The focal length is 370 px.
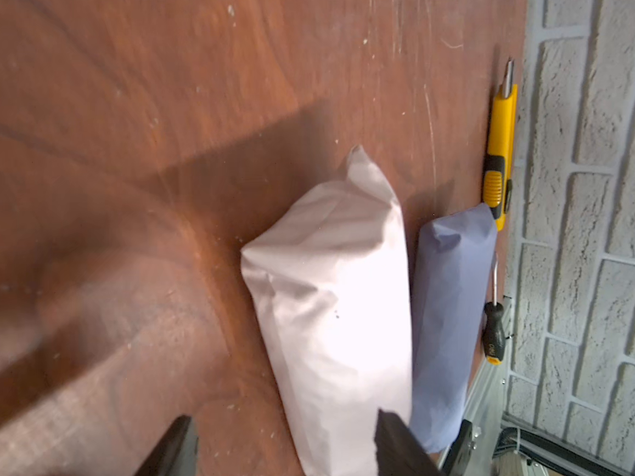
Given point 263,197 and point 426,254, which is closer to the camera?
point 263,197

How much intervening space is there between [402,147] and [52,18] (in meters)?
0.181

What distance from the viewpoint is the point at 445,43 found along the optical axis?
24.2 cm

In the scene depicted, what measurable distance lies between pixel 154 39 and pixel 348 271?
0.084m

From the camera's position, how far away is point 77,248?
8.9 cm

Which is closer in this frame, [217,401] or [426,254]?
[217,401]

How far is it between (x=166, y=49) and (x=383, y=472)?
11.6 cm

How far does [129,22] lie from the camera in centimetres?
8.8

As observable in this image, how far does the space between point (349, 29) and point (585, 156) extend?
1.387ft

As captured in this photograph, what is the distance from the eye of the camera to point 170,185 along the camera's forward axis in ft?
0.349

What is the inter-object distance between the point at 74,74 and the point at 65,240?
0.123 feet

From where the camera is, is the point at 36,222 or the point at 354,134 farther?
the point at 354,134

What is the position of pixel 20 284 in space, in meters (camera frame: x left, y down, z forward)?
(0.069, 0.010, 0.081)

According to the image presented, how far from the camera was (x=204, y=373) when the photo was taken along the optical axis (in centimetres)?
13.1

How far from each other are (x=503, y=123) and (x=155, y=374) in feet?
1.114

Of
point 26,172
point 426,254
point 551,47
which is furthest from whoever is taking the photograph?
point 551,47

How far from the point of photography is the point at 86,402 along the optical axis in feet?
0.326

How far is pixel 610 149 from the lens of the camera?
0.441 m

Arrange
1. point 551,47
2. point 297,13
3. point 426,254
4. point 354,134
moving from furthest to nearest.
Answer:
point 551,47, point 426,254, point 354,134, point 297,13

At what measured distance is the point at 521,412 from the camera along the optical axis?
28.61 inches

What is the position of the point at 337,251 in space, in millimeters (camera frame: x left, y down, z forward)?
(-6, 4, 119)

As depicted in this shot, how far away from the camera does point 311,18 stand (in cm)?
14.0

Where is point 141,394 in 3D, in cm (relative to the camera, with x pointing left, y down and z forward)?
(5.5, 4.5, 11.2)
